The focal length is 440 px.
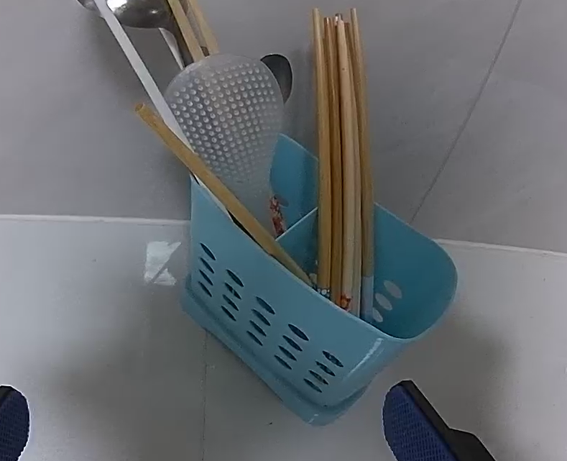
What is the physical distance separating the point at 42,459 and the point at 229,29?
1.016 feet

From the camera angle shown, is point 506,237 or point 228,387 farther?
point 506,237

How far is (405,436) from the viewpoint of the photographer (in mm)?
100

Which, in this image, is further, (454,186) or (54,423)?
(454,186)

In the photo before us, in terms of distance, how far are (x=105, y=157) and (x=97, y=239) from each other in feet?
0.26

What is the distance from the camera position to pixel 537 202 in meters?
0.42

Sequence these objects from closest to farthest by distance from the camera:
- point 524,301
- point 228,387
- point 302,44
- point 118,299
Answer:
1. point 302,44
2. point 228,387
3. point 118,299
4. point 524,301

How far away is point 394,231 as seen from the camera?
10.62 inches

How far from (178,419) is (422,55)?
308mm

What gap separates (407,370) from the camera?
0.35 metres

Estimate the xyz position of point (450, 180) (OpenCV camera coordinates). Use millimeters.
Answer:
(155, -47, 388)

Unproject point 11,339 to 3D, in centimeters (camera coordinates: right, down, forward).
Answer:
(-20.5, 8.1, 28.3)

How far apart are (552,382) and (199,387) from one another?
0.35 meters

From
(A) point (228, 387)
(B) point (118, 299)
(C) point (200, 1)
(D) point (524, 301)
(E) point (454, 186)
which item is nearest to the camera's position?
(C) point (200, 1)

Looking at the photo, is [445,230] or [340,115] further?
[445,230]

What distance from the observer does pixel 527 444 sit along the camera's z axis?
1.053 feet

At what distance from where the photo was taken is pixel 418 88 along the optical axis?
0.31 meters

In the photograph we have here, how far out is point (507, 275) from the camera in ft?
1.48

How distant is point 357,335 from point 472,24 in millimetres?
229

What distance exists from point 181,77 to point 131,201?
7.28 inches

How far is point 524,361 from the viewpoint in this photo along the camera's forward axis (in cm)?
37.9

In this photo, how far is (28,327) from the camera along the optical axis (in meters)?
0.29

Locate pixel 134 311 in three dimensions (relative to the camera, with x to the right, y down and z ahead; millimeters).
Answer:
(-115, 63, 325)
